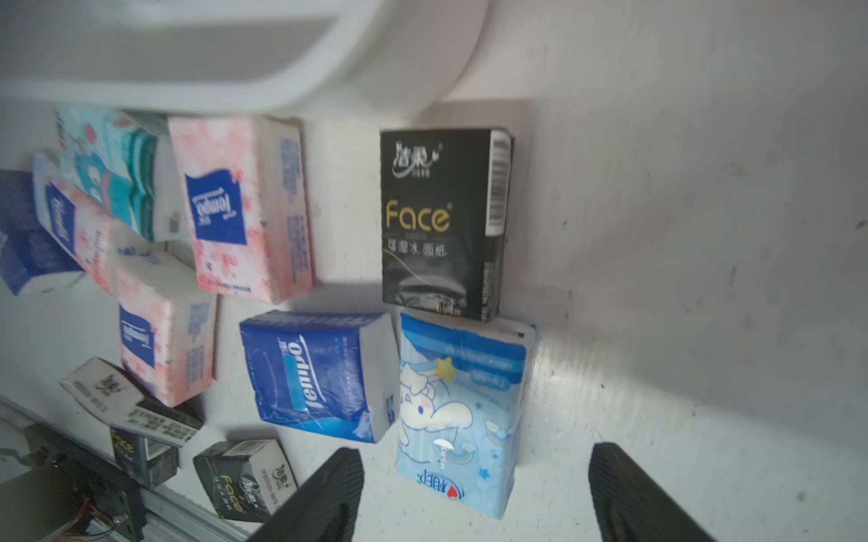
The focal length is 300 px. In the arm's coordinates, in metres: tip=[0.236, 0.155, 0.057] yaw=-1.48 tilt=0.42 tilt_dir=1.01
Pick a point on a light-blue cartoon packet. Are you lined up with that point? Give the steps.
Light-blue cartoon packet: at (463, 412)
Going straight down, the gripper lands at: (484, 407)
Error right in the picture ≈ -0.008 m
Error up in the picture ≈ -0.004 m
Picture right, in the arm's axes = (cos(yaw), sin(yaw)) = (cos(-1.48), sin(-1.48)) = (0.091, -0.996)
Picture up, in the arm's axes = (-sin(yaw), cos(yaw)) = (0.996, 0.091)
Move = error right × picture right + error up × picture up = -0.008 × (0.091, -0.996) + (-0.004) × (0.996, 0.091) = (-0.005, 0.008) m
Target = tip + move = (0.236, 0.155) + (-0.005, 0.008) = (0.231, 0.163) m
Length of the move = √((-0.005)² + 0.008²) = 0.009 m
Lined up (within 0.02 m)? 0.009 < 0.02, so yes
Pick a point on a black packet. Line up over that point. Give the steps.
Black packet: at (442, 219)
Going straight down, the gripper lands at: (484, 407)
Error right in the picture ≈ -0.017 m
Error up in the picture ≈ 0.066 m
Picture right, in the arm's axes = (cos(yaw), sin(yaw)) = (cos(-1.48), sin(-1.48)) = (0.091, -0.996)
Picture up, in the arm's axes = (-sin(yaw), cos(yaw)) = (0.996, 0.091)
Move = error right × picture right + error up × picture up = -0.017 × (0.091, -0.996) + 0.066 × (0.996, 0.091) = (0.064, 0.023) m
Target = tip + move = (0.236, 0.155) + (0.064, 0.023) = (0.300, 0.178) m
Length of the move = √(0.064² + 0.023²) = 0.068 m
Already lined up (within 0.02 m)? 0.068 ≥ 0.02, so no
